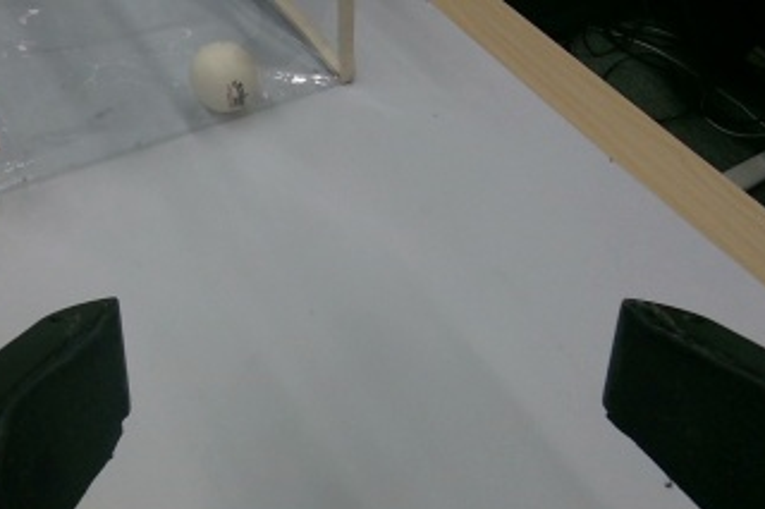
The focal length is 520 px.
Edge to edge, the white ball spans 4.0 cm.
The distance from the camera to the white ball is 30.4 cm.
